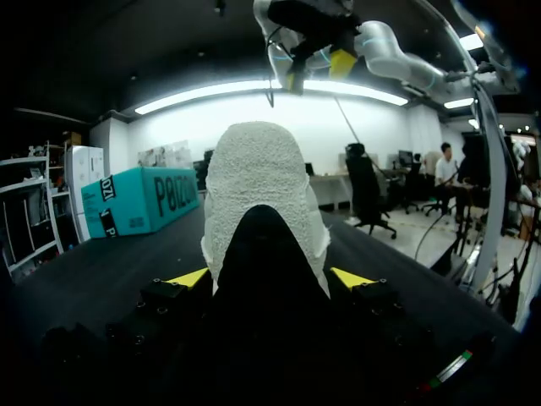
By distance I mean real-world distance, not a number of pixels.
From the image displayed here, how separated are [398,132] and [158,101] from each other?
516.2cm

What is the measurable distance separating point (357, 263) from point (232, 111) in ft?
11.094

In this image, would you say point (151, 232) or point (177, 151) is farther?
point (177, 151)

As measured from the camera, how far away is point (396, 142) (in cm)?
328.0

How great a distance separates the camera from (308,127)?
304.2 cm

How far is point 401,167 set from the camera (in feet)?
10.682

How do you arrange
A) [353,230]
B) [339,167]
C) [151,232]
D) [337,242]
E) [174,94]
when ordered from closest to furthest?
[337,242], [353,230], [151,232], [174,94], [339,167]

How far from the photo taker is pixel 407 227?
1930mm

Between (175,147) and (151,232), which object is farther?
(175,147)

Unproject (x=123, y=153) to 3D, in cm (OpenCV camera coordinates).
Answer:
(-303.8, -111.6, 262.8)

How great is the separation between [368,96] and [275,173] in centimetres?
435.4

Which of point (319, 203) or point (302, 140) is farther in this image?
point (319, 203)

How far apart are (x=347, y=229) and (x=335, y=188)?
10.930 ft

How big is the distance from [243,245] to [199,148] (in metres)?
3.303

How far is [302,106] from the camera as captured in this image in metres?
2.979

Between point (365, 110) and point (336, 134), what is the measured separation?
3.557 ft

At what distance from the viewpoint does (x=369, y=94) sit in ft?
9.209

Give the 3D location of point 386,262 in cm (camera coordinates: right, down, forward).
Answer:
(11.6, 5.5, 14.6)

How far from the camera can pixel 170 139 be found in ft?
9.349

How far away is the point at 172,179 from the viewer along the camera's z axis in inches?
18.83

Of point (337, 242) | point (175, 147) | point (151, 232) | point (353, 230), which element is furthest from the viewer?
point (175, 147)

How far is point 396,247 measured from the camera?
1.517 metres

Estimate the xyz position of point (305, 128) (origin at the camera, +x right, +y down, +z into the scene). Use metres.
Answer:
(0.639, -1.453, 3.040)
